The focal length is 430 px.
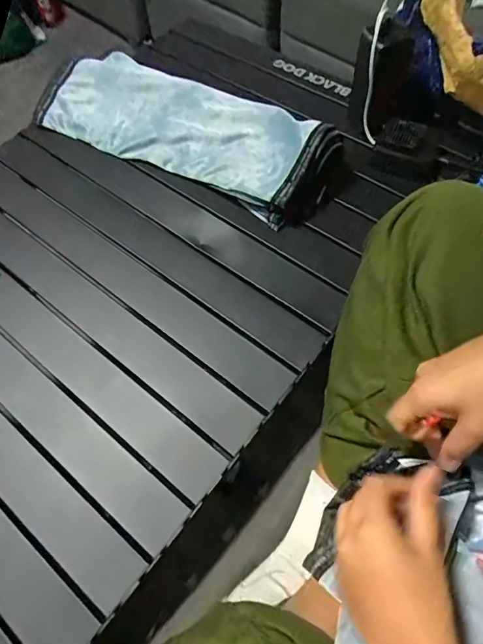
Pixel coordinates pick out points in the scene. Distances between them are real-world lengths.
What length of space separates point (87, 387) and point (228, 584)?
0.253m

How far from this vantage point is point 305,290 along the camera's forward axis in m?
0.525

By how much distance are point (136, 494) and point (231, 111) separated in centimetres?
51.9

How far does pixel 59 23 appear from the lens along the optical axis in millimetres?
1560

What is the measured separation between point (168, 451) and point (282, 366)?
15.3cm

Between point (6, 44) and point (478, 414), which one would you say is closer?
point (478, 414)

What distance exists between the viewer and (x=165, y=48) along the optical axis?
58.69 inches

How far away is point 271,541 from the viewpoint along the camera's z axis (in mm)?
465

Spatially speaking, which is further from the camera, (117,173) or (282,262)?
(117,173)

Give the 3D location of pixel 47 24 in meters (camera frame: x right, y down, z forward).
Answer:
(-0.698, -1.068, 1.550)

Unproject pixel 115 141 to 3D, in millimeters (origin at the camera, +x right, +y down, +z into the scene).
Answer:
(-192, -275, 656)

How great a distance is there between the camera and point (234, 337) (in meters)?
0.500

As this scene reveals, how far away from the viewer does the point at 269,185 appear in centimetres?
55.4

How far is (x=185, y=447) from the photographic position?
0.447 meters

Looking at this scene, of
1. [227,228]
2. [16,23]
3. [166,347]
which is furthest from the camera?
[16,23]

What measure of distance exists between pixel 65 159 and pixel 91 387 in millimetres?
378

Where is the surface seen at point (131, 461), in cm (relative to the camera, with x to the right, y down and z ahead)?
(-11.1, 14.1, 43.6)

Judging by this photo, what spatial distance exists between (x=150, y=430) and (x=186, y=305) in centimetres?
15.4

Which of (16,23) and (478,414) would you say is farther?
(16,23)

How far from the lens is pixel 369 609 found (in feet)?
0.861

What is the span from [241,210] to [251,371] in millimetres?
230

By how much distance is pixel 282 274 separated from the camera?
1.753 feet

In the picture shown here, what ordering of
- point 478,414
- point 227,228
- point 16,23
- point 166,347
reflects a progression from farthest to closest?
point 16,23 → point 227,228 → point 166,347 → point 478,414
